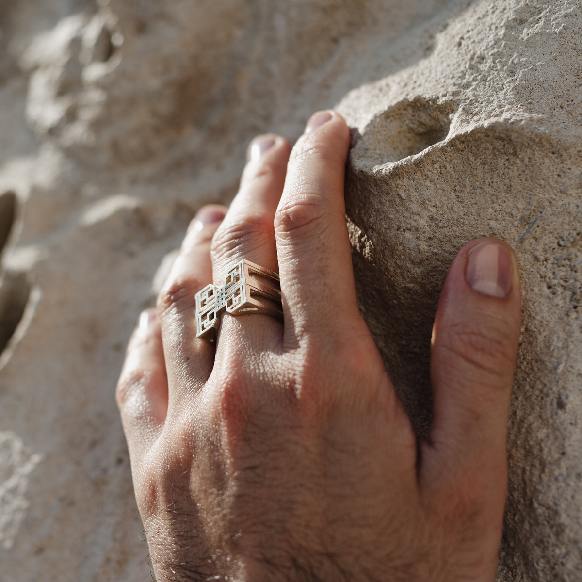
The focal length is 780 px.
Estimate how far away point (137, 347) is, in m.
0.283
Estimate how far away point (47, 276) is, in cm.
32.7
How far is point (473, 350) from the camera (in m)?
0.206
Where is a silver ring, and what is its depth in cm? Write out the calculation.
Location: (238, 297)
Opposite edges: (197, 317), (278, 277)
Apparent size = √((278 - 197)² + (317 - 277)²) = 90 px
Physical size ≈ 2.7 cm
Depth = focal length × physical size / apparent size = 780 × 2.7 / 90 = 23.4 cm
